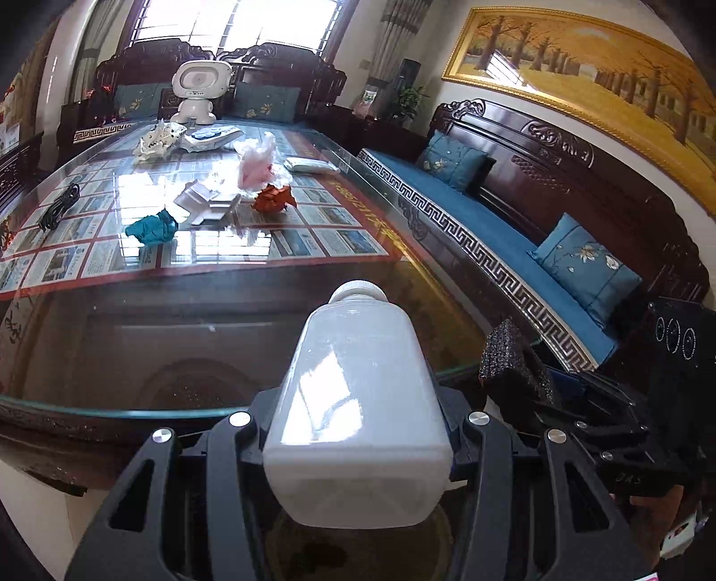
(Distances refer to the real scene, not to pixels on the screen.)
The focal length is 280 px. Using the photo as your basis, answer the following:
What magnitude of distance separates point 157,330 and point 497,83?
2.201 metres

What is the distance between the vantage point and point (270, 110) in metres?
1.682

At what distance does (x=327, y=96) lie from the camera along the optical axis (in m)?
1.860

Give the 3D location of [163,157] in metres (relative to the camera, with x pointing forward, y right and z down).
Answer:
(0.468, -0.467, -0.337)

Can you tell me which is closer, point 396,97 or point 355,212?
point 355,212

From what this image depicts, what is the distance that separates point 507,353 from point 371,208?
1.509 ft

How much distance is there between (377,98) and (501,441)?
2.339 meters

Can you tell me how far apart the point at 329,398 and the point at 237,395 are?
13.5 centimetres

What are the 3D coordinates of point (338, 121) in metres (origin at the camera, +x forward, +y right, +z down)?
(1.599, -0.139, -1.207)

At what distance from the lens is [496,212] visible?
1.432m

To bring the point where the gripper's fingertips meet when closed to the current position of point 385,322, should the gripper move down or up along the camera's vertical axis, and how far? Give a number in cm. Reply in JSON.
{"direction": "up", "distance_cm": 2.5}

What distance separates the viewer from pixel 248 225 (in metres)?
0.346

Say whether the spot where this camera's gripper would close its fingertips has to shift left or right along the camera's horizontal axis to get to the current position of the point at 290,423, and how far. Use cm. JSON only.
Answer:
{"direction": "left", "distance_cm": 1.8}

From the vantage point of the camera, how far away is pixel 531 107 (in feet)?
3.700

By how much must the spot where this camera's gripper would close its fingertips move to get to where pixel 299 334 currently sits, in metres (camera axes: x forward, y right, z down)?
(0.109, -0.053, -0.003)

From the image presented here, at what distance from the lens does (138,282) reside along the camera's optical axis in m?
0.208

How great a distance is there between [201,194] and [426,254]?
1.224 ft

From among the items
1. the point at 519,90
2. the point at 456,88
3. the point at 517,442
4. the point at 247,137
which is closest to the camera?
the point at 517,442

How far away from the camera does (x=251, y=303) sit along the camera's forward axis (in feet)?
0.808

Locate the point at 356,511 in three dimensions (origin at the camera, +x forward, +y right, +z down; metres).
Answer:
(0.062, -0.001, 0.062)

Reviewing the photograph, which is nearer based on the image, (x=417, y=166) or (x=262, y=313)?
(x=262, y=313)

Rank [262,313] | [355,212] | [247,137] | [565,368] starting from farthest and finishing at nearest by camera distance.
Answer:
[247,137], [565,368], [355,212], [262,313]

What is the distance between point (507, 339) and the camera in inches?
5.67

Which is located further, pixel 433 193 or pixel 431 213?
pixel 433 193

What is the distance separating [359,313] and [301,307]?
16.0cm

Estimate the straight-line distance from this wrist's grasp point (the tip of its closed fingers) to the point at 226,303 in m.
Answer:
0.165

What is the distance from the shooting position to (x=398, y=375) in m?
0.084
